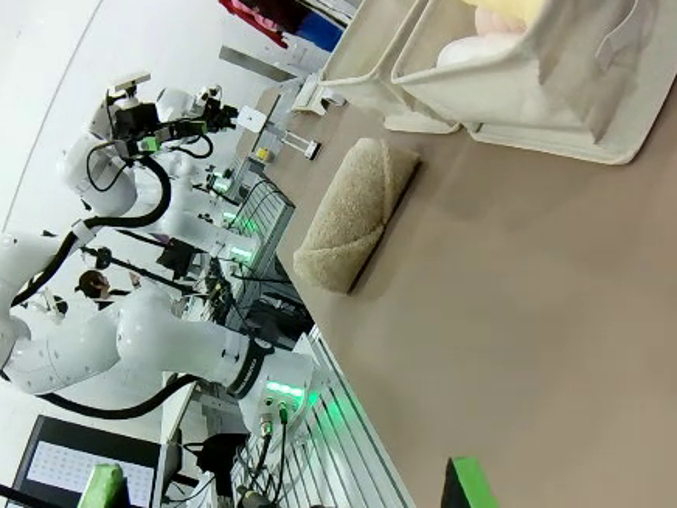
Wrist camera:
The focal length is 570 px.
### In this image, is the beige towel at (370, 182) narrower than 0.2 meters? Reply YES or NO.
YES

### Need the beige towel at (370, 182)'s length.
0.204 meters

